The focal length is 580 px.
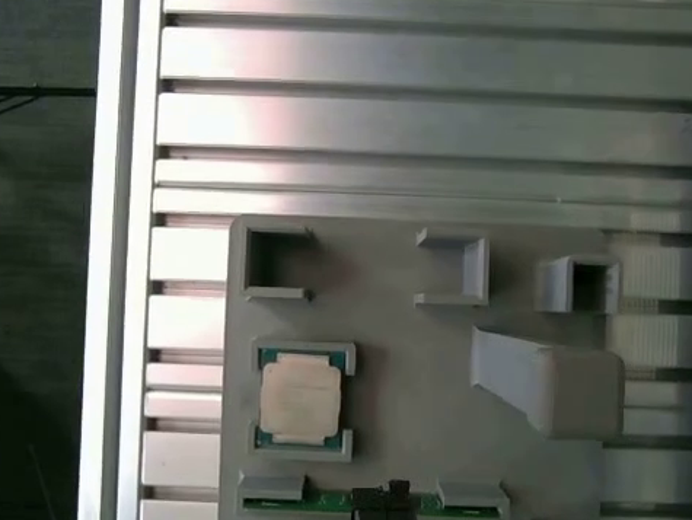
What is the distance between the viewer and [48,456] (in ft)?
3.817

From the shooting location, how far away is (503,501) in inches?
11.76

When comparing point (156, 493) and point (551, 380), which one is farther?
point (156, 493)

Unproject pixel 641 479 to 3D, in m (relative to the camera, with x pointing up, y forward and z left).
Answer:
(-0.129, 0.330, -0.173)

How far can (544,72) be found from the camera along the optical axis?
34.5 cm

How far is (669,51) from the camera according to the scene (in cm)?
34.6

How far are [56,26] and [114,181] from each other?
44.52 inches

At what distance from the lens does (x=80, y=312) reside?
1.188 meters

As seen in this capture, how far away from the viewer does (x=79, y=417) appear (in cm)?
116.9

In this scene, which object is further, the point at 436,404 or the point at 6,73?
the point at 6,73

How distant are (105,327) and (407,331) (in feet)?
0.576

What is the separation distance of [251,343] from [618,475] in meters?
0.227

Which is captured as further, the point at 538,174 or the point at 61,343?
the point at 61,343

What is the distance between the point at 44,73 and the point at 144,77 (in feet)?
3.555

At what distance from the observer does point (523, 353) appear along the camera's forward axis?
0.231 m

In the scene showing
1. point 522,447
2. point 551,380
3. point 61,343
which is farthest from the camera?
point 61,343

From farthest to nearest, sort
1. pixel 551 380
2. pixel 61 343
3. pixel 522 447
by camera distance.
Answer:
1. pixel 61 343
2. pixel 522 447
3. pixel 551 380

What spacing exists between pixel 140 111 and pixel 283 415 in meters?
0.196

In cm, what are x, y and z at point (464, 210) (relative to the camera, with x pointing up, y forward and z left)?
(2.9, 34.0, -6.9)

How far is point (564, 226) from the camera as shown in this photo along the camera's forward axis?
33.7 centimetres

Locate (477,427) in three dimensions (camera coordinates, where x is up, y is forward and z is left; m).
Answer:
(-0.095, 0.325, -0.075)

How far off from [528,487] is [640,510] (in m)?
0.071

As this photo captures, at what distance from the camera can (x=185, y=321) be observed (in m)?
0.337
